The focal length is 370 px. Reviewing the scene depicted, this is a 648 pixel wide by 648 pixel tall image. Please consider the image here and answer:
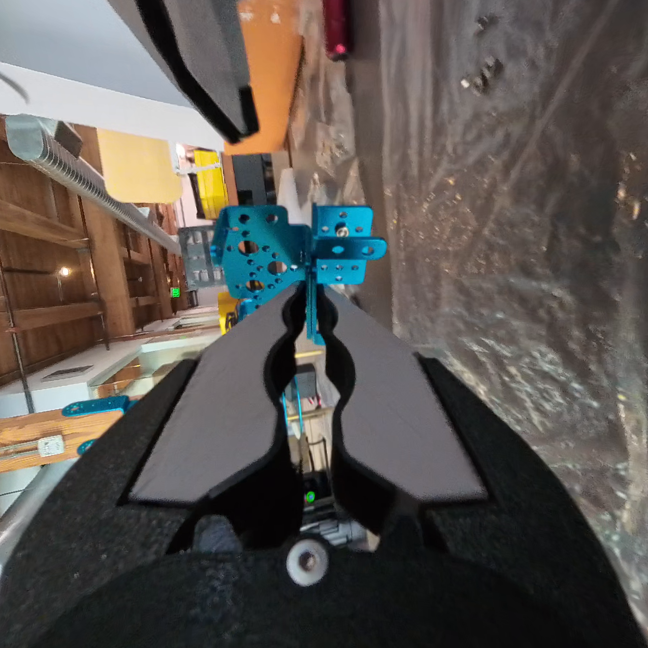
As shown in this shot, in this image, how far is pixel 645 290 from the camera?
0.101 metres

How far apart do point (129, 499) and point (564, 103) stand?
15.4 cm

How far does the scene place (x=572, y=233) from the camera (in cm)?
11.9

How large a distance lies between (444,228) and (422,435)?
0.445 feet

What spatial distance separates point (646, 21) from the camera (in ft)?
0.304

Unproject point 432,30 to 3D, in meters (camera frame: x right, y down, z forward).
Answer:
(0.049, -0.134, 0.171)

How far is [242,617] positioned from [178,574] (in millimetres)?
11

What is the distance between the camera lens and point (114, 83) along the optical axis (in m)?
0.438

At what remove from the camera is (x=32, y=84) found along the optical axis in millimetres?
350

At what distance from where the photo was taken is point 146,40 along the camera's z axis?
0.124 meters

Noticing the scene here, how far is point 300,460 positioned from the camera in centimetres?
75.0

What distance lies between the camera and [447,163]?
0.176 m

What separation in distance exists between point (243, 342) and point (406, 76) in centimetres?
18.0

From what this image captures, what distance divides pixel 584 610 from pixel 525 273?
4.42 inches

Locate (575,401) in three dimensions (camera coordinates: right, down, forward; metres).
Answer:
(0.084, 0.026, 0.127)

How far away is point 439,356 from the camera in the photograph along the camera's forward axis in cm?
20.7

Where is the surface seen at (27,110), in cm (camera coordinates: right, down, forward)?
(-31.4, -22.5, 38.2)
